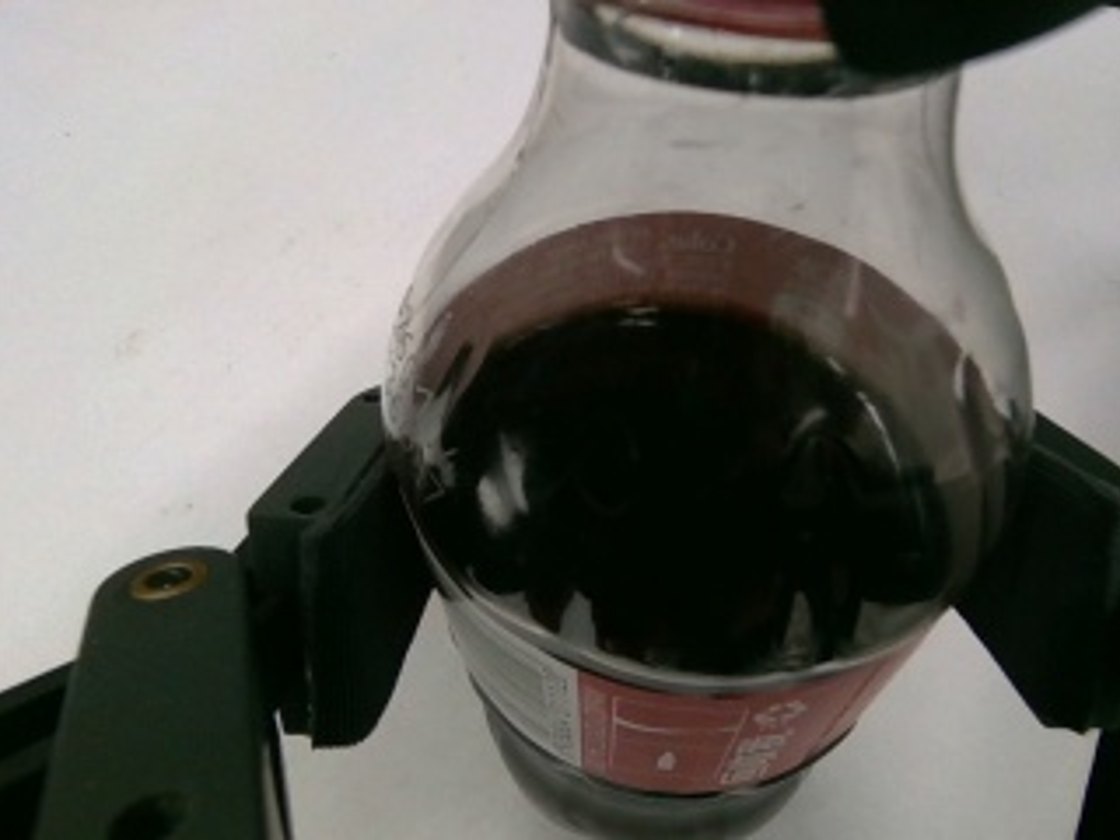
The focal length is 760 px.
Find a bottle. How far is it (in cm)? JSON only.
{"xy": [705, 393], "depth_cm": 6.7}
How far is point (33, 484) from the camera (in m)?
0.20
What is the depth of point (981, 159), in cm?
29.3
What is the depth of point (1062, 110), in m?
0.31
